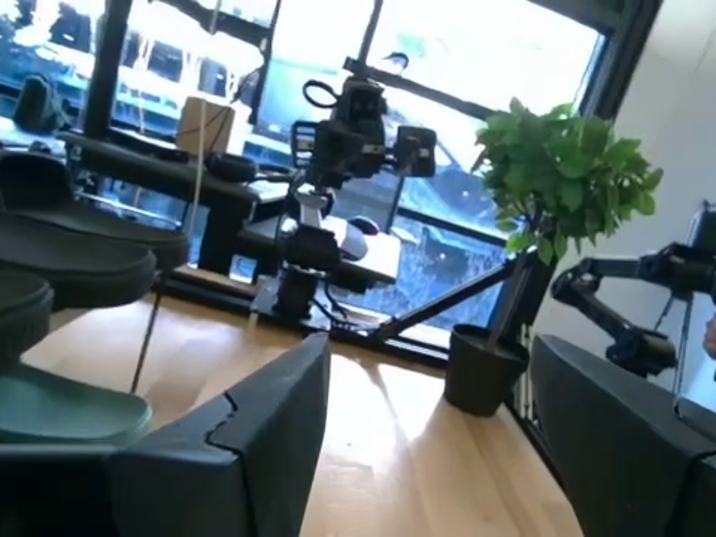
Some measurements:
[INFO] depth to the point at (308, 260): 73.8 cm
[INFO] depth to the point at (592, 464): 7.8 cm
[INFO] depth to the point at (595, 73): 67.0 cm
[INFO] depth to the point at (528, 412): 70.9 cm
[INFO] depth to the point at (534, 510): 48.8 cm
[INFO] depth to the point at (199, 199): 104.9 cm
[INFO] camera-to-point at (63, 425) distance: 36.8 cm
